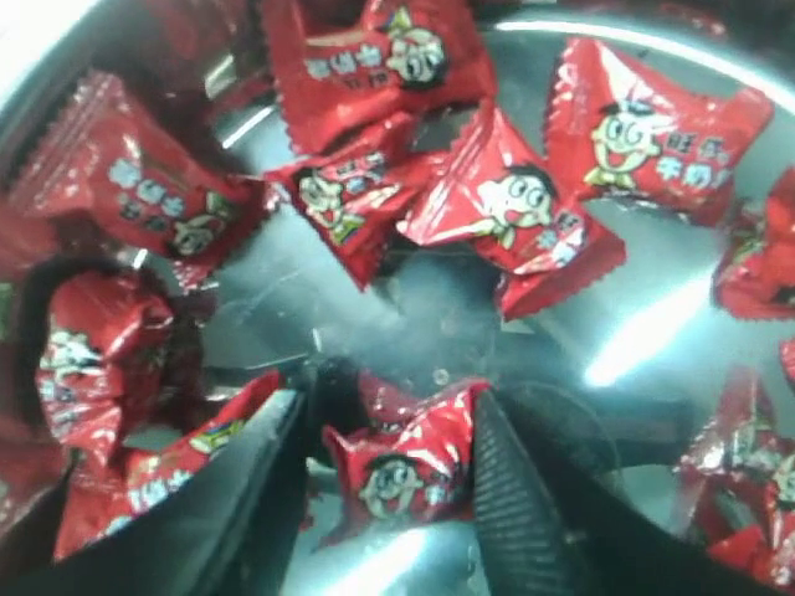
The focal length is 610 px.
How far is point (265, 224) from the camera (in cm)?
12.9
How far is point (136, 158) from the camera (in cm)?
10.7
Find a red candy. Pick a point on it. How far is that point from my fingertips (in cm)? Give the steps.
Where the fingertips would meet: pixel (393, 435), depth ≈ 12.0 cm
Red candy: pixel (634, 135), depth ≈ 10.8 cm
Ahead = object depth - fingertip depth = 10.8 - 12.0 = -1.2 cm
Right of the fingertips ≈ 4.2 cm
Down from the fingertips ≈ -5.6 cm
Straight-line distance = sqrt(ahead^2 + right^2 + down^2) = sqrt((-1.2)^2 + 4.2^2 + (-5.6)^2) = 7.1 cm
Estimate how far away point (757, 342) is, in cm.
12.4
